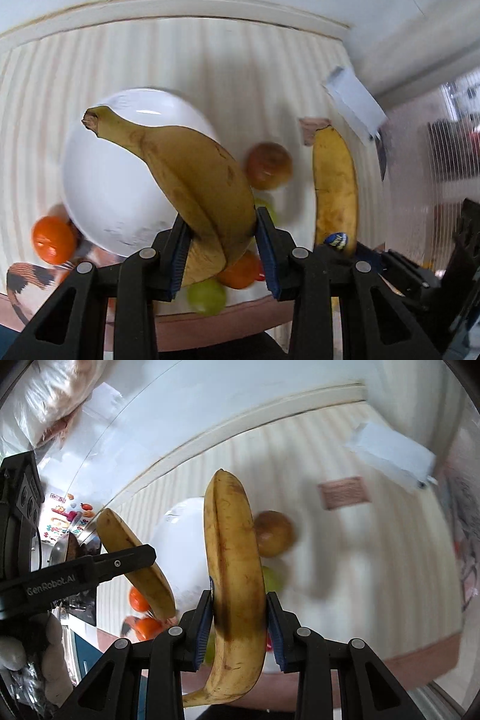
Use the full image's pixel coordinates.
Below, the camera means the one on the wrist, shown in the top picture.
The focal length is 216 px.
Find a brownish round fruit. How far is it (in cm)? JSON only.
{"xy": [267, 165], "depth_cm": 26.7}
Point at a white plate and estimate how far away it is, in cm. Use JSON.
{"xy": [108, 173], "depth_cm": 25.8}
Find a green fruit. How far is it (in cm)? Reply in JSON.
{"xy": [206, 298], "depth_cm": 22.2}
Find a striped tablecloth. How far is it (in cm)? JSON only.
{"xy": [255, 65], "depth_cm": 35.2}
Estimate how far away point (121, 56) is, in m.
0.301
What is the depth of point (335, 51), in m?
0.421
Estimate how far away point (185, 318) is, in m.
0.245
